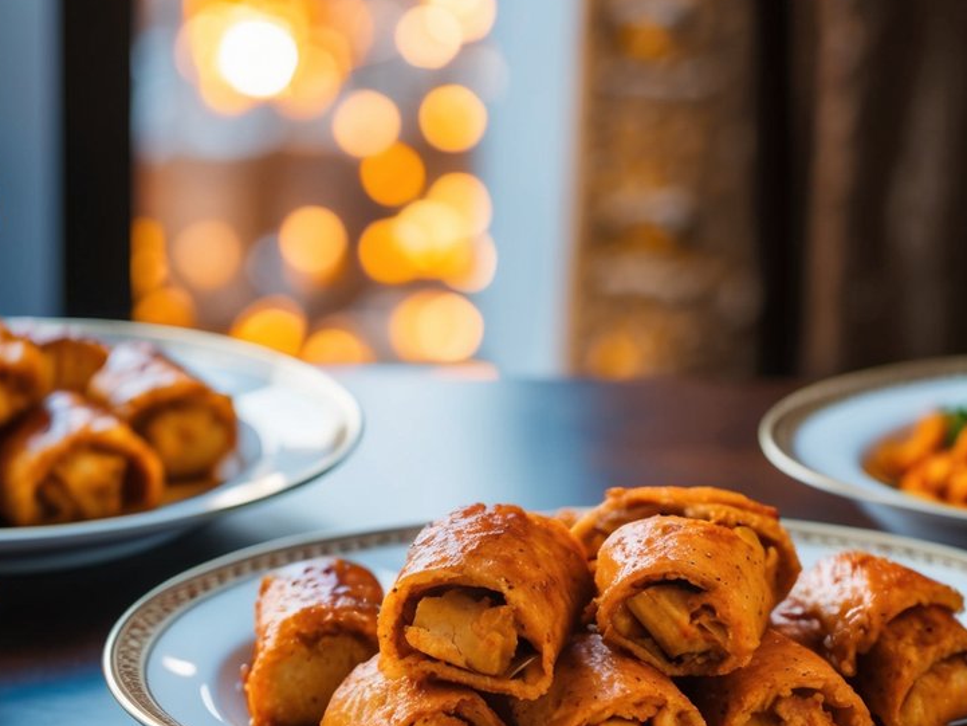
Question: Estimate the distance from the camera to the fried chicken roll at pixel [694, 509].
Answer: 869 mm

